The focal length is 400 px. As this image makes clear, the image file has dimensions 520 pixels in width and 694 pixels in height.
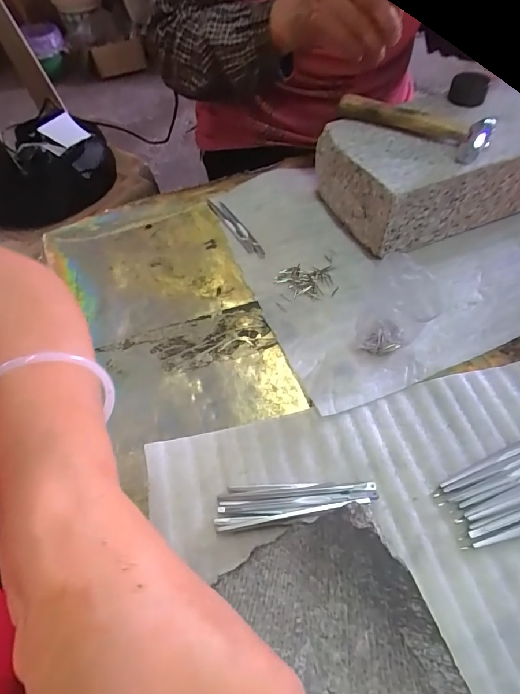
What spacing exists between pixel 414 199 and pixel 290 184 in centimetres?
17.1

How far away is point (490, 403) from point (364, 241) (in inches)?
7.86

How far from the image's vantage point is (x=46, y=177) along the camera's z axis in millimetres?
775

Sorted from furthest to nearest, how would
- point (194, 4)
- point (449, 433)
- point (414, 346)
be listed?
point (194, 4), point (414, 346), point (449, 433)

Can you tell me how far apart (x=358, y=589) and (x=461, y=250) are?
347mm

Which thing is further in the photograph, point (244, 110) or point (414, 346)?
point (244, 110)

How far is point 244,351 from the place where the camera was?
0.359 meters

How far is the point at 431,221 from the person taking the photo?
1.295 ft

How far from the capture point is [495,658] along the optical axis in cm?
22.6

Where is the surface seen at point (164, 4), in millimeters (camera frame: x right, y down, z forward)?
(-124, -445, 522)

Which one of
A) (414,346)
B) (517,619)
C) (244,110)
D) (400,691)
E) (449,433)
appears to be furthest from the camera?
(244,110)

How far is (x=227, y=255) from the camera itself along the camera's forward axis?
1.417 feet

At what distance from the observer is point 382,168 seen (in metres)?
0.367

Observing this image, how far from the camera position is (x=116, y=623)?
0.101 meters

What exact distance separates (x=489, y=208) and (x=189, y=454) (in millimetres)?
385

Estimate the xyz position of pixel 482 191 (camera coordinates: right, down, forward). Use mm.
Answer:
(216, -151, 390)

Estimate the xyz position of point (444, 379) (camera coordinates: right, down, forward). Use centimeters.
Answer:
(15.0, 2.6, 32.6)

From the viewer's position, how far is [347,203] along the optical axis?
1.365 ft

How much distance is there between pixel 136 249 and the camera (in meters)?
0.444

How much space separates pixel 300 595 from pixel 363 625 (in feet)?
0.105

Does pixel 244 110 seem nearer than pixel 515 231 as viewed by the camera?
No

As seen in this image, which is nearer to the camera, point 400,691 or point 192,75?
point 400,691

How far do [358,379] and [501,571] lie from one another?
156mm
